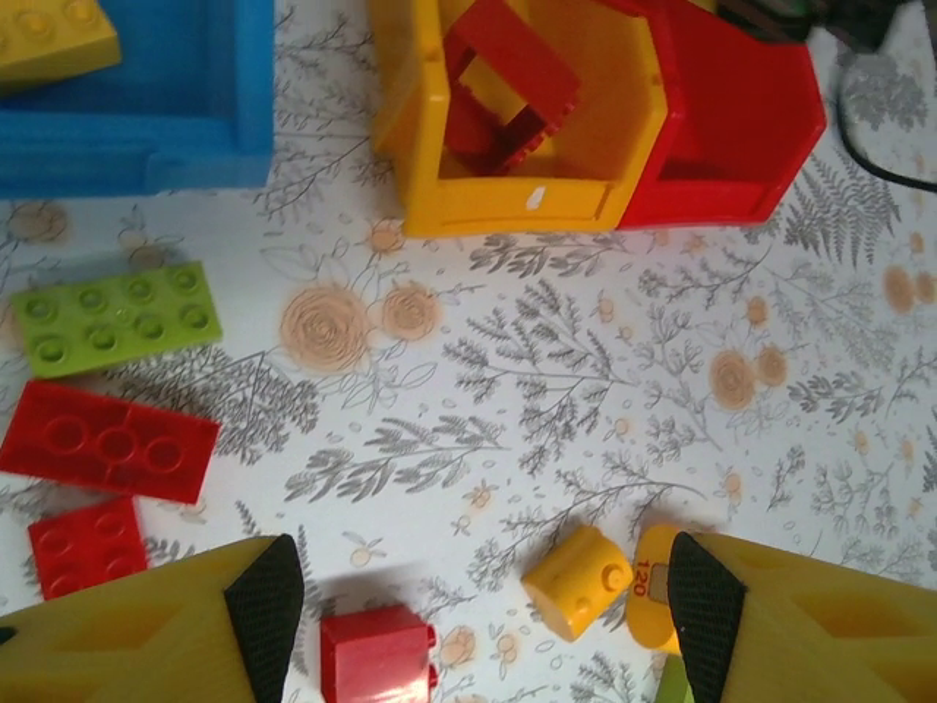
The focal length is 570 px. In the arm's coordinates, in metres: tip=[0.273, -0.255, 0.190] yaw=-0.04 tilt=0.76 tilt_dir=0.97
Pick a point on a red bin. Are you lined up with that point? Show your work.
Red bin: at (732, 132)
Spot straight below the gripper: (300, 494)
Gap right in the image ~ 0.251 m
Gap up in the image ~ 0.215 m
Image right, in the arm's axes = (cos(yaw), sin(yaw)) = (cos(-0.04), sin(-0.04)) = (0.999, -0.040)
Image up, in the arm's axes = (-sin(yaw), cos(yaw)) = (0.040, 0.999)
Move = gap right * image right + gap up * image up = 0.251 * (0.999, -0.040) + 0.215 * (0.040, 0.999) = (0.259, 0.205) m
Goal = tip + move = (0.273, -0.255) + (0.259, 0.205) = (0.532, -0.050) m
Distance to move = sqrt(0.259**2 + 0.205**2) = 0.330 m
Lined up (within 0.02 m)? 0.330 >= 0.02, so no
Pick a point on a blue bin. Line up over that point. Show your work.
Blue bin: at (147, 147)
Spot straight below the gripper: (300, 494)
Gap right in the image ~ -0.064 m
Gap up in the image ~ 0.119 m
Image right, in the arm's axes = (cos(yaw), sin(yaw)) = (cos(-0.04), sin(-0.04)) = (0.999, -0.040)
Image up, in the arm's axes = (-sin(yaw), cos(yaw)) = (0.040, 0.999)
Move = gap right * image right + gap up * image up = -0.064 * (0.999, -0.040) + 0.119 * (0.040, 0.999) = (-0.059, 0.121) m
Goal = tip + move = (0.273, -0.255) + (-0.059, 0.121) = (0.214, -0.134) m
Distance to move = sqrt((-0.059)**2 + 0.121**2) = 0.135 m
Already lined up (within 0.02 m)? 0.135 >= 0.02, so no
